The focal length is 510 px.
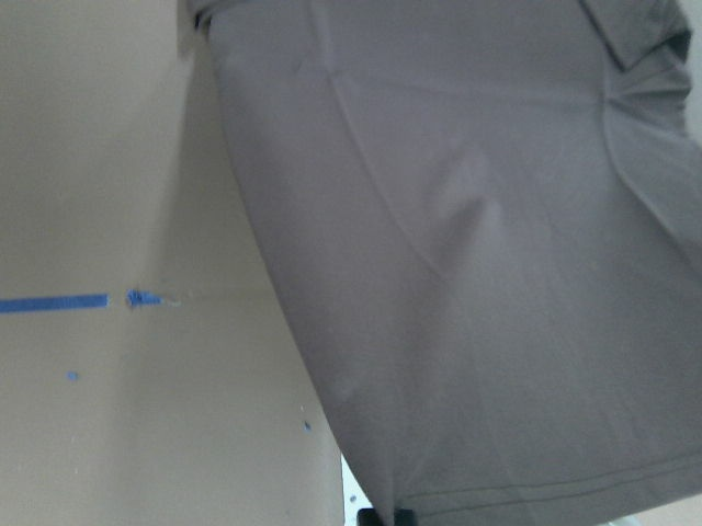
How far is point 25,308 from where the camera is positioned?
364 mm

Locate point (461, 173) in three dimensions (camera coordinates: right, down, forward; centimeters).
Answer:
(8.3, -7.0, 38.5)

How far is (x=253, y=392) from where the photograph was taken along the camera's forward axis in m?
0.412

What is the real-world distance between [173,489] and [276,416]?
0.093 meters

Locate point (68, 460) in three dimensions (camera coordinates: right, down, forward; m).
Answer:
(-0.206, 0.142, 0.370)

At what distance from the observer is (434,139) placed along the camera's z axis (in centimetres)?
39.4

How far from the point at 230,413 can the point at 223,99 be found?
24.2 centimetres

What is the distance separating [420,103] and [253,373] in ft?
0.834

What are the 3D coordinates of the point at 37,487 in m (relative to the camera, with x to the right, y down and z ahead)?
(-0.225, 0.159, 0.364)

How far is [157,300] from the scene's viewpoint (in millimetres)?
391

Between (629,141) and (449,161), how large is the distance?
8.04 inches

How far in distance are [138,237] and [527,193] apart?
30.4 cm

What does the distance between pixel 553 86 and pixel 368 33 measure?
181 millimetres

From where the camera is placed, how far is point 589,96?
0.476 meters

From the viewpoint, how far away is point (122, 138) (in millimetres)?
385

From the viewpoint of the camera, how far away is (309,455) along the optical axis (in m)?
0.422

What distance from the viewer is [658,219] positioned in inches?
17.38

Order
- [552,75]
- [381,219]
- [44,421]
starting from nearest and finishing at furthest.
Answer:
1. [381,219]
2. [44,421]
3. [552,75]

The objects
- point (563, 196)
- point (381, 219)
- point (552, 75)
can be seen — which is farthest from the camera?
point (552, 75)

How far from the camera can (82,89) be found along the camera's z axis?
376mm

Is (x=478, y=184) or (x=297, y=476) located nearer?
(x=478, y=184)

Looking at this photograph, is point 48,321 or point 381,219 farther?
point 48,321
